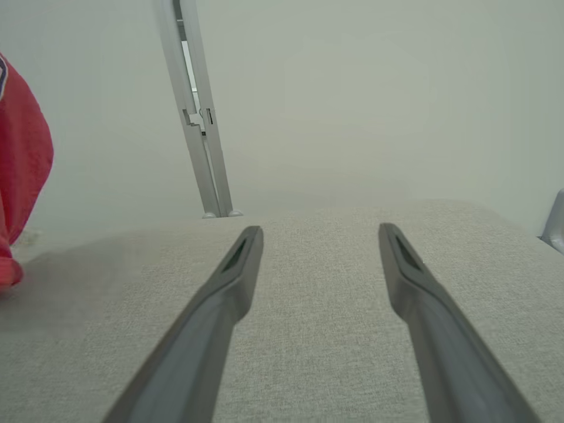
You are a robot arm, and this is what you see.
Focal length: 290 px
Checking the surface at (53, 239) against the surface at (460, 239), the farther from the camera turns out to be the surface at (53, 239).
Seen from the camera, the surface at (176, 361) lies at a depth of 6.3 cm.
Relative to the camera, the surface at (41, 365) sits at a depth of 24.8 cm.
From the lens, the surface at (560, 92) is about 62.6 cm away.
